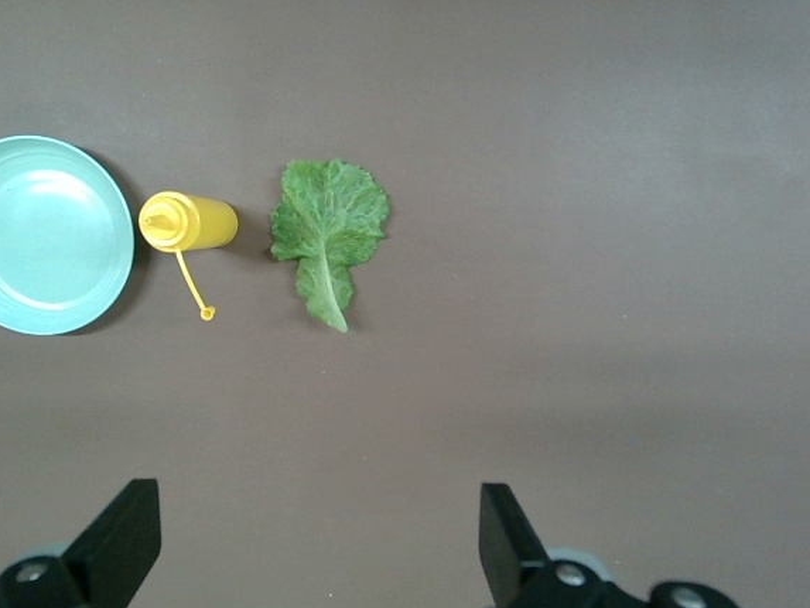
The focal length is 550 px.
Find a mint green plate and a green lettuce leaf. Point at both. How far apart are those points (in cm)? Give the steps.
Mint green plate: pixel (36, 236), depth ≈ 56.3 cm
Green lettuce leaf: pixel (327, 219), depth ≈ 54.3 cm
Gap across the image ≈ 30.4 cm
Depth gap = 56.3 − 54.3 = 2.0 cm
Distance = √(gap across the image² + depth gap²) = √(30.4² + 2.0²) = 30.5 cm
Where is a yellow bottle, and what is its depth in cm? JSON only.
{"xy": [177, 222], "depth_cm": 41.4}
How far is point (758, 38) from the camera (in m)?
0.532
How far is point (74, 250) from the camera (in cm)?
56.4
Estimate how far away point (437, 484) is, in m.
0.599
